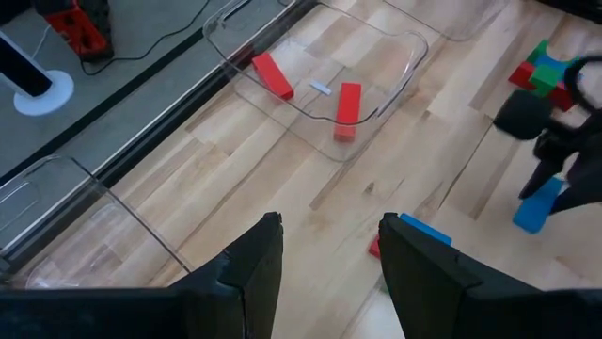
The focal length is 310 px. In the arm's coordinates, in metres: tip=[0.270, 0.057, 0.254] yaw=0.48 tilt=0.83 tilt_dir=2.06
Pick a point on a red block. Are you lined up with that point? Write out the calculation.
Red block: pixel (268, 71)
Where the gripper would land if lowered vertically: (316, 297)
Gap right in the image ~ -0.068 m
Gap up in the image ~ 0.317 m
Image right, in the arm's axes = (cos(yaw), sin(yaw)) = (cos(0.48), sin(0.48)) = (0.887, 0.462)
Image up, in the arm's axes = (-sin(yaw), cos(yaw)) = (-0.462, 0.887)
Move = gap right * image right + gap up * image up = -0.068 * (0.887, 0.462) + 0.317 * (-0.462, 0.887) = (-0.207, 0.250) m
Goal = tip + move = (0.270, 0.057) + (-0.207, 0.250) = (0.063, 0.307) m
Distance to move = sqrt((-0.207)**2 + 0.250**2) = 0.325 m
Lined up (within 0.02 m)? 0.325 >= 0.02, so no
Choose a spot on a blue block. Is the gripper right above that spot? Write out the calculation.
Blue block: pixel (530, 217)
Where the gripper would land if lowered vertically: (316, 297)
Gap right in the image ~ 0.229 m
Gap up in the image ~ 0.074 m
Image right, in the arm's axes = (cos(yaw), sin(yaw)) = (cos(0.48), sin(0.48)) = (0.887, 0.462)
Image up, in the arm's axes = (-sin(yaw), cos(yaw)) = (-0.462, 0.887)
Move = gap right * image right + gap up * image up = 0.229 * (0.887, 0.462) + 0.074 * (-0.462, 0.887) = (0.169, 0.171) m
Goal = tip + move = (0.270, 0.057) + (0.169, 0.171) = (0.439, 0.228) m
Distance to move = sqrt(0.169**2 + 0.171**2) = 0.240 m
Lined up (within 0.02 m)? 0.240 >= 0.02, so no
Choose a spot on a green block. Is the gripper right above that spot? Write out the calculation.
Green block: pixel (546, 75)
Where the gripper would land if lowered vertically: (316, 297)
Gap right in the image ~ 0.304 m
Gap up in the image ~ 0.262 m
Image right, in the arm's axes = (cos(yaw), sin(yaw)) = (cos(0.48), sin(0.48)) = (0.887, 0.462)
Image up, in the arm's axes = (-sin(yaw), cos(yaw)) = (-0.462, 0.887)
Move = gap right * image right + gap up * image up = 0.304 * (0.887, 0.462) + 0.262 * (-0.462, 0.887) = (0.149, 0.373) m
Goal = tip + move = (0.270, 0.057) + (0.149, 0.373) = (0.419, 0.430) m
Distance to move = sqrt(0.149**2 + 0.373**2) = 0.402 m
Lined up (within 0.02 m)? 0.402 >= 0.02, so no
